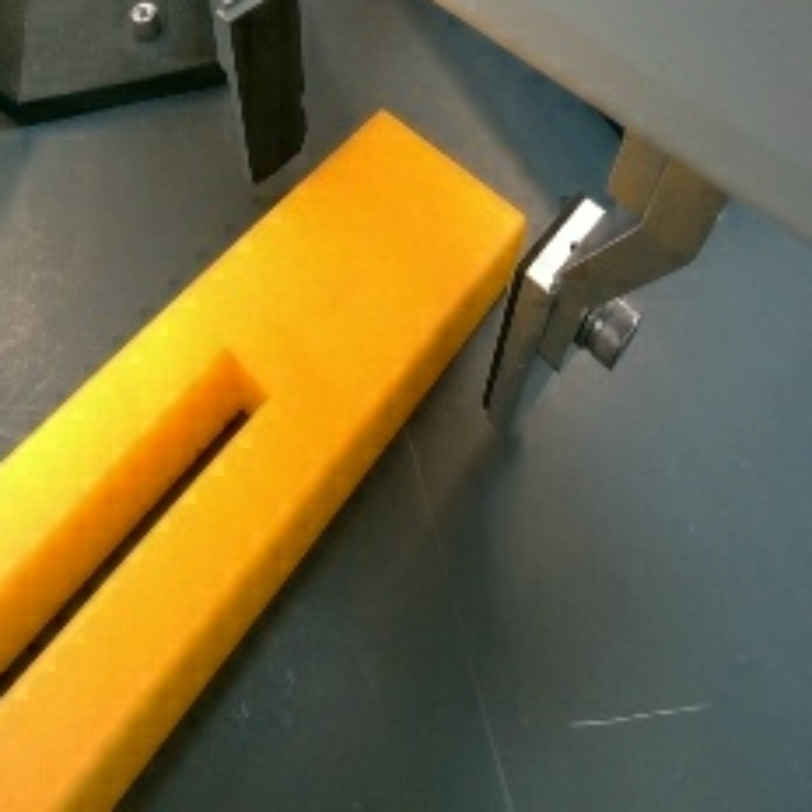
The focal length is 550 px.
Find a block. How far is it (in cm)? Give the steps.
Location: (232, 516)
Edges: (79, 391), (299, 558)
Size in pixels = sqrt((299 - 79)**2 + (558 - 391)**2) = 276 px
Real size ~ 5.6 cm
Depth = focal length * real size / size in pixels = 550 * 5.6 / 276 = 11.2 cm
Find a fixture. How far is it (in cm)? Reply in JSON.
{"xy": [61, 26], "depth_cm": 20.5}
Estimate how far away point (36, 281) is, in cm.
16.0
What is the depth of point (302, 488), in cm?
11.1
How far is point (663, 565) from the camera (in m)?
0.125
